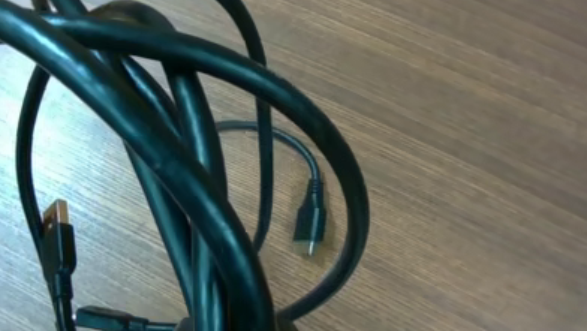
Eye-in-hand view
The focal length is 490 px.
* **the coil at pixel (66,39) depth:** 64 mm
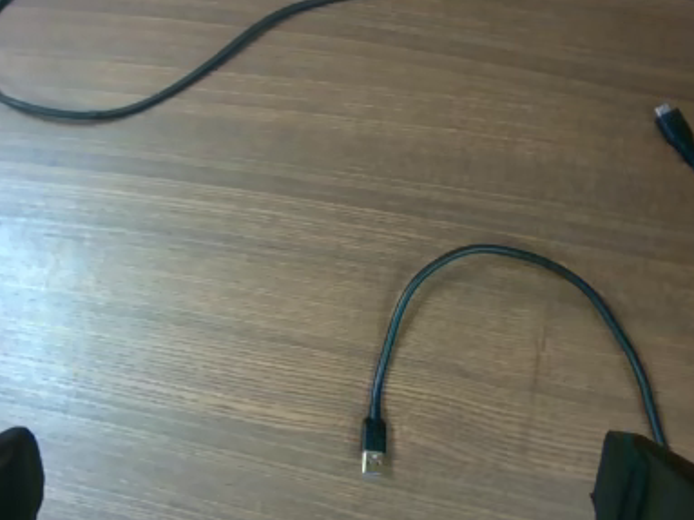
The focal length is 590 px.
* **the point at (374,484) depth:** 354 mm
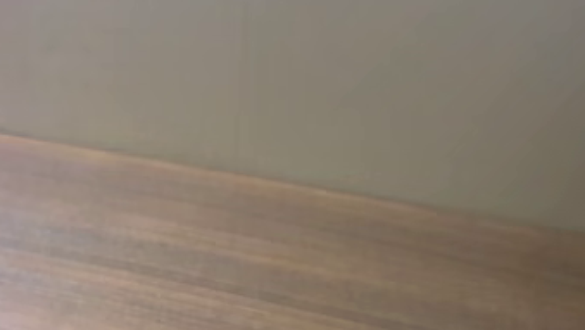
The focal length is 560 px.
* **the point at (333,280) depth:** 465 mm
